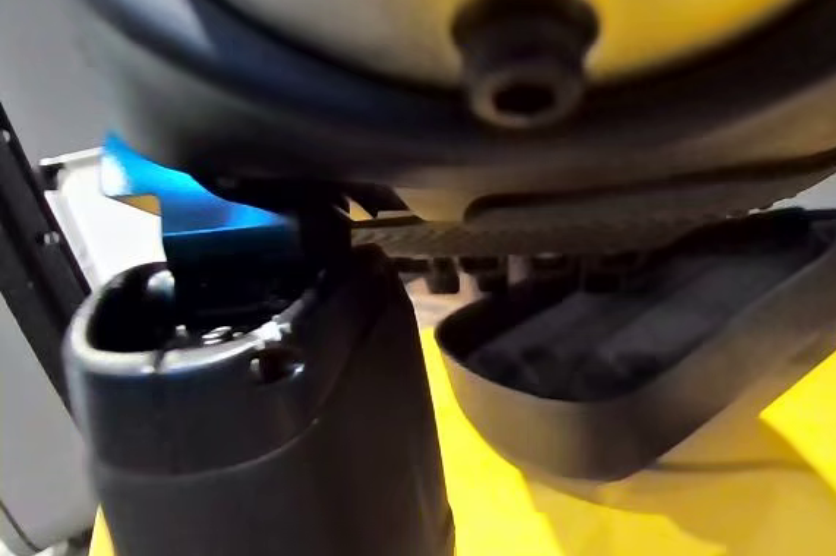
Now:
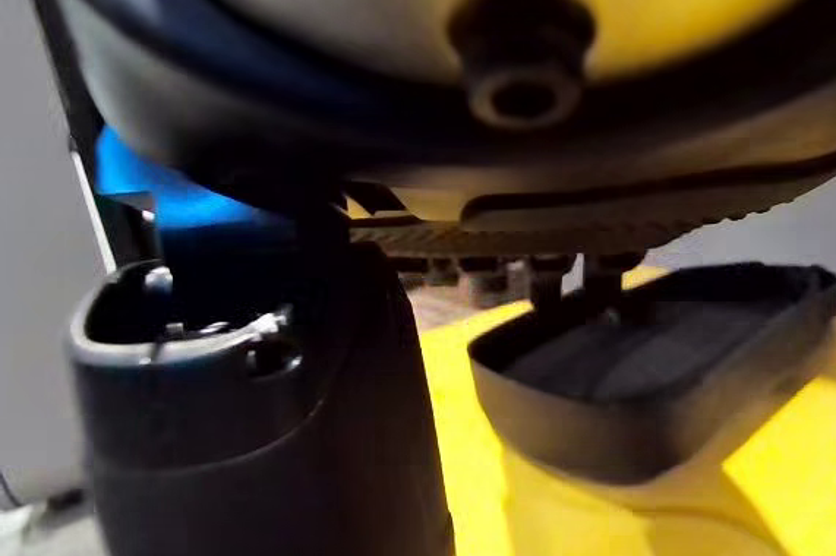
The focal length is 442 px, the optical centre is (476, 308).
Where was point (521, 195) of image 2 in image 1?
on the gripper
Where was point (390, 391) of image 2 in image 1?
on the gripper
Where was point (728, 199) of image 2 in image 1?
on the gripper
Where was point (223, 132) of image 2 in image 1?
on the gripper
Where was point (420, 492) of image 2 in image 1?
on the gripper
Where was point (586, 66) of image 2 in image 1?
on the gripper
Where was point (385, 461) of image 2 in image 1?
on the gripper
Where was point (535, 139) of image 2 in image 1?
on the gripper
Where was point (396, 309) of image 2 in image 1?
on the gripper
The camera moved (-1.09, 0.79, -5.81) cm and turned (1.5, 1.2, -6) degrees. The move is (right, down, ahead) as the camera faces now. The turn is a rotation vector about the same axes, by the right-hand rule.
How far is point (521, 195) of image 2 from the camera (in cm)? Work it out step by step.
Match in image 1: it moves with the camera, so can't triangulate
Depth by eye ~ 6.5 cm
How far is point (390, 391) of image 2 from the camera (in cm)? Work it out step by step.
Match in image 1: it moves with the camera, so can't triangulate
Depth by eye ~ 6.6 cm
